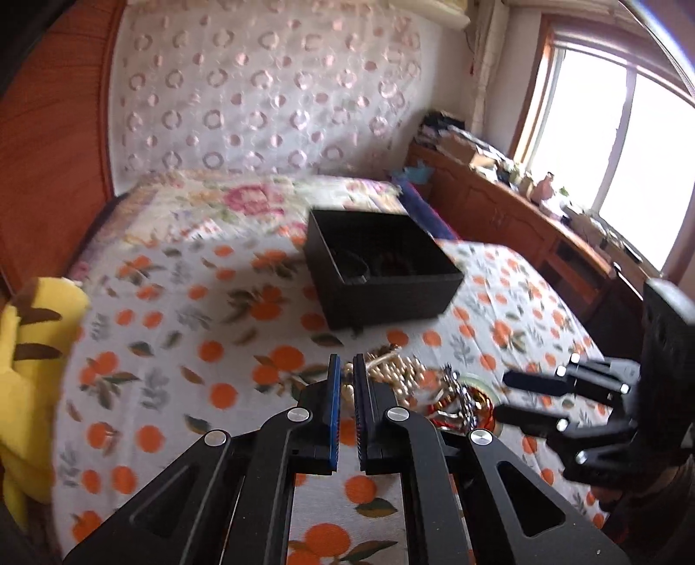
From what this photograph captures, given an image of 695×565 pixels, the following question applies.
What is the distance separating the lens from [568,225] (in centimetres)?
116.7

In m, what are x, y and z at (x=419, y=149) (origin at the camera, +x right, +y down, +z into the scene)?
(0.597, -1.214, 1.925)

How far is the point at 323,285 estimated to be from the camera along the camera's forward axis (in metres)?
0.24

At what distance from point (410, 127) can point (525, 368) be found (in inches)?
89.24

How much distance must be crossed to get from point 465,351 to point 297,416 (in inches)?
8.38

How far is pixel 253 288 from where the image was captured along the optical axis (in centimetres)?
25.0

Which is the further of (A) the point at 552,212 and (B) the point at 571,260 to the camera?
(A) the point at 552,212

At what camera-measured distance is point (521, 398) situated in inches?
8.21

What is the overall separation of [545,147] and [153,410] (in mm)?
2331

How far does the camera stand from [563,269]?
39.46 inches

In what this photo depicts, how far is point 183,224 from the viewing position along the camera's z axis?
30.13 inches

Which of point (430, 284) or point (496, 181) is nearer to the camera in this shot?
point (430, 284)

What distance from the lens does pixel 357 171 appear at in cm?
204.3

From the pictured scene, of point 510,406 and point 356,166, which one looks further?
point 356,166

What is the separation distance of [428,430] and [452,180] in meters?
1.94

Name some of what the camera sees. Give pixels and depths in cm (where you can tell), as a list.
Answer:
- wooden cabinet (521, 226): 121.4 cm
- yellow plush toy (31, 348)

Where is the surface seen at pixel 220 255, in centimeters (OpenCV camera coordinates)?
(-14.4, -4.6, 27.6)

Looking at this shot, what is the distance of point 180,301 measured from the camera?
0.715ft
